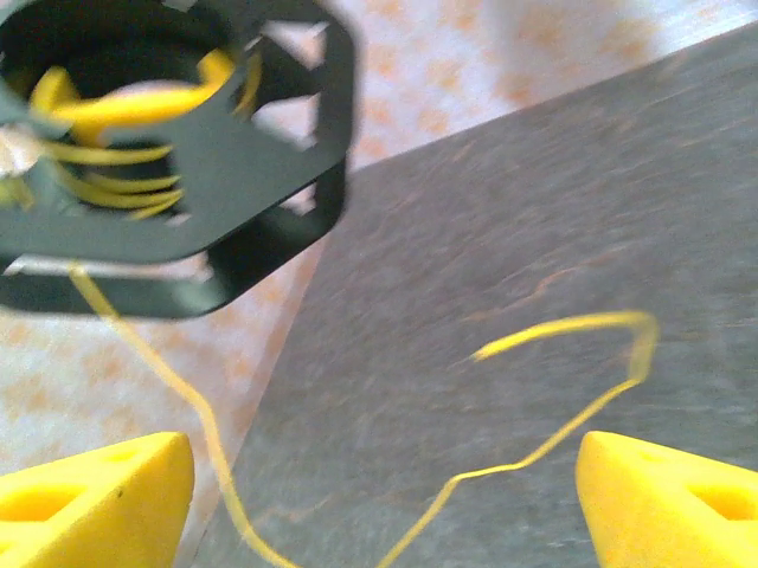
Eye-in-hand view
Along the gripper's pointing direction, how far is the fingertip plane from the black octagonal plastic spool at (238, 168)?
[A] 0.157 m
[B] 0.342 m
A
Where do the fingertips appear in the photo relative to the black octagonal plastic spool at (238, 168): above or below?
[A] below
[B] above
A
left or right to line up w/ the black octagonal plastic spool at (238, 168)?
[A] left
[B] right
A
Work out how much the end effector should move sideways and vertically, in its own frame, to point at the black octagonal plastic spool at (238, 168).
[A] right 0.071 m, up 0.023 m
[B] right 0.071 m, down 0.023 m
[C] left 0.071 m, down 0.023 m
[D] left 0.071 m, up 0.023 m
D
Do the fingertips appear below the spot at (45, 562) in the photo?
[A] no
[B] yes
A
